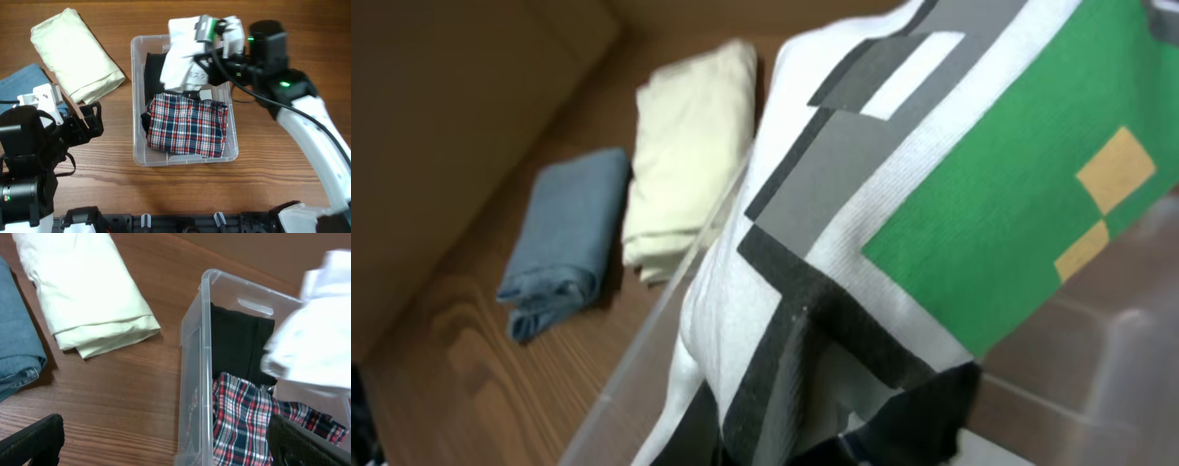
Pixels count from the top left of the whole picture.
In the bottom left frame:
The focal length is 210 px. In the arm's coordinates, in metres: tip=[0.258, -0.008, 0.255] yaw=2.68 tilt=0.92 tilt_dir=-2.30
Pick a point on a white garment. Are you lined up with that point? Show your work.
White garment: pixel (329, 324)
Spot straight below the gripper: (109, 436)
Offset right in the image ≈ 0.233 m
Offset up in the image ≈ 0.128 m
Image right, in the arm's axes = (cos(yaw), sin(yaw)) = (cos(2.68), sin(2.68)) = (-0.895, 0.445)
Image up, in the arm's axes = (-sin(yaw), cos(yaw)) = (-0.445, -0.895)
Move = offset right × image right + offset up × image up = 0.233 × (-0.895, 0.445) + 0.128 × (-0.445, -0.895) = (-0.265, -0.011) m
Target = tip + move = (0.258, -0.008) + (-0.265, -0.011) = (-0.007, -0.019) m
Length of the move = √((-0.265)² + (-0.011)²) = 0.265 m
Lined up (within 0.02 m)? 0.265 ≥ 0.02, so no
